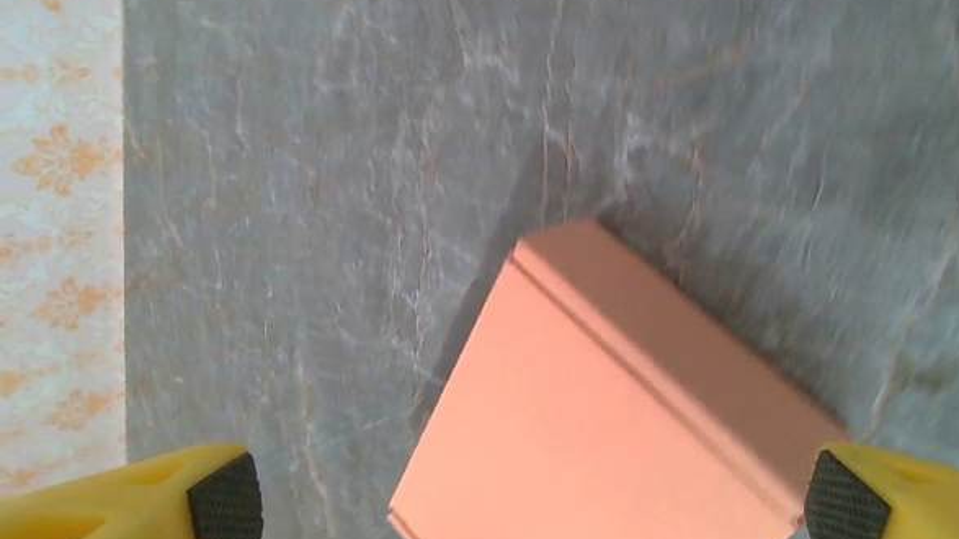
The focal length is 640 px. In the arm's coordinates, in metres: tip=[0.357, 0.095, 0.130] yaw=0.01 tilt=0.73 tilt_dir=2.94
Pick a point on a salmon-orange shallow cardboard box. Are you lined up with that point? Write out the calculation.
Salmon-orange shallow cardboard box: pixel (611, 464)
Spot straight below the gripper: (804, 261)
Gap right in the image ≈ -0.032 m
Gap up in the image ≈ -0.057 m
Image right, in the arm's axes = (cos(yaw), sin(yaw)) = (cos(0.01), sin(0.01)) = (1.000, 0.010)
Image up, in the arm's axes = (-sin(yaw), cos(yaw)) = (-0.010, 1.000)
Move = gap right × image right + gap up × image up = -0.032 × (1.000, 0.010) + (-0.057) × (-0.010, 1.000) = (-0.031, -0.057) m
Goal = tip + move = (0.357, 0.095) + (-0.031, -0.057) = (0.326, 0.038) m
Length of the move = √((-0.031)² + (-0.057)²) = 0.065 m
Lined up (within 0.02 m)? 0.065 ≥ 0.02, so no
